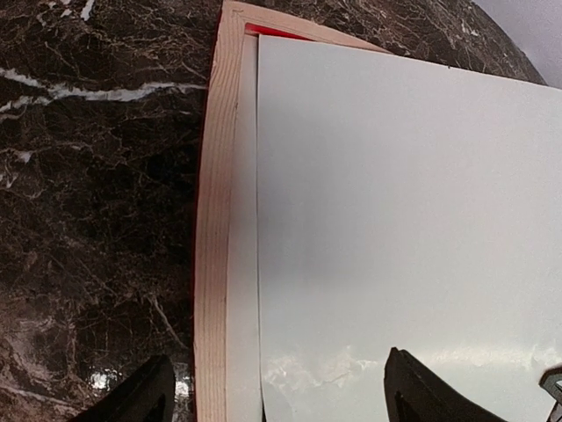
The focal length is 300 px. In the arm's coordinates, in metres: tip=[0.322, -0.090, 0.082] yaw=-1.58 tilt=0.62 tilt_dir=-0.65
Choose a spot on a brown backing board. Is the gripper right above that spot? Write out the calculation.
Brown backing board: pixel (239, 15)
Spot straight below the gripper: (231, 323)
Offset right in the picture ≈ -0.001 m
Offset up in the picture ≈ 0.171 m
Picture right, in the arm's axes = (cos(yaw), sin(yaw)) = (cos(-1.58), sin(-1.58)) = (-0.009, -1.000)
Picture up, in the arm's axes = (-sin(yaw), cos(yaw)) = (1.000, -0.009)
Move = offset right × picture right + offset up × picture up = -0.001 × (-0.009, -1.000) + 0.171 × (1.000, -0.009) = (0.171, -0.001) m
New position = tip + move = (0.322, -0.090) + (0.171, -0.001) = (0.493, -0.091) m
Distance to move = √(0.171² + (-0.001)²) = 0.171 m
Lined up (within 0.02 m)? 0.171 ≥ 0.02, so no
